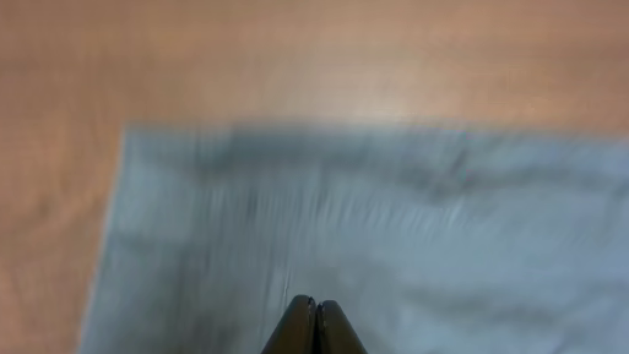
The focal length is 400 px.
Question: Report the depth value at pixel (395, 195).
Answer: Roughly 9.8 inches.

Question: Estimate the camera's range to pixel (608, 349).
Answer: 9.7 inches, roughly.

Question: What's the z-distance of pixel (37, 116) from the camera?
Answer: It's about 9.4 inches away.

Question: So how far away from us is pixel (440, 14) in this picture?
Answer: Somewhere near 10.6 inches.

Question: What's the range from the camera to pixel (553, 266)?
Answer: It's 9.9 inches away.

Question: Any idea how far pixel (37, 116) is from pixel (553, 266)?
Answer: 13.1 inches

Question: What is the depth value of pixel (221, 194)?
Answer: Roughly 9.5 inches.

Question: Estimate depth: pixel (251, 273).
Answer: Its depth is about 9.3 inches.

